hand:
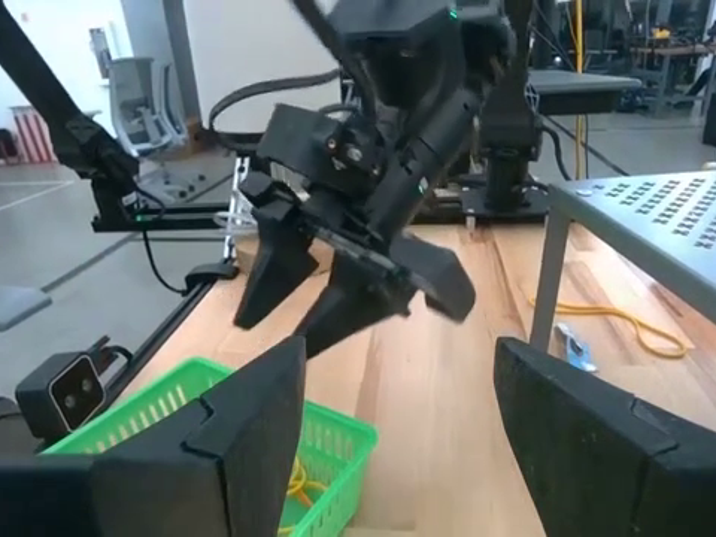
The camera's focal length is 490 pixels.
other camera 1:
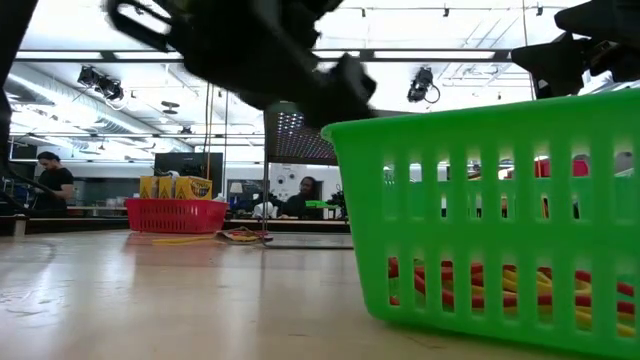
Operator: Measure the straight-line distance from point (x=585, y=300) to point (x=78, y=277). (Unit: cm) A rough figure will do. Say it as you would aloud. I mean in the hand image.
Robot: Two hundred seventy-eight centimetres.
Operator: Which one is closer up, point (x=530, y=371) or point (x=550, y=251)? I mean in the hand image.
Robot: Point (x=530, y=371).
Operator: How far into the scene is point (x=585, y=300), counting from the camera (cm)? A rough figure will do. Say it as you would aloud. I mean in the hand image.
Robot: Forty-eight centimetres.
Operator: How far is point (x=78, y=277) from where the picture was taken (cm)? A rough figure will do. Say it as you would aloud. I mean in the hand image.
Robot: Two hundred sixty-four centimetres.
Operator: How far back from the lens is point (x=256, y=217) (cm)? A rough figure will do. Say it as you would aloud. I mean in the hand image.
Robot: Thirty-two centimetres.
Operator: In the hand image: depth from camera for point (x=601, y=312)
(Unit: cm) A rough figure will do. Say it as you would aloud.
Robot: Forty-six centimetres.
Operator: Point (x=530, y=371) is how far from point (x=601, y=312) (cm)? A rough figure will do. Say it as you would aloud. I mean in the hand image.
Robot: Forty-two centimetres.
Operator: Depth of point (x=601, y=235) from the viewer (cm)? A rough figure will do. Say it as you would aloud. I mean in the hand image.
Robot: Twenty-six centimetres.
